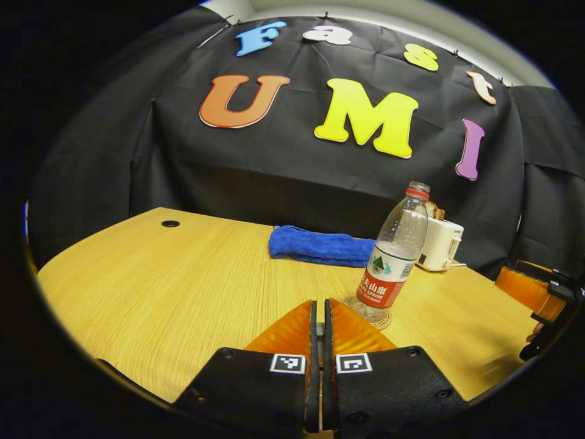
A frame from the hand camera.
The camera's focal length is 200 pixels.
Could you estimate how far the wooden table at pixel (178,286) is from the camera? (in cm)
24.3

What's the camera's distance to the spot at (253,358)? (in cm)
6.4

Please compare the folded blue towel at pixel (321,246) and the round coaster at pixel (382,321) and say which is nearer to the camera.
round coaster

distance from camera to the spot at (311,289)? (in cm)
31.7

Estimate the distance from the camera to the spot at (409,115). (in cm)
51.5

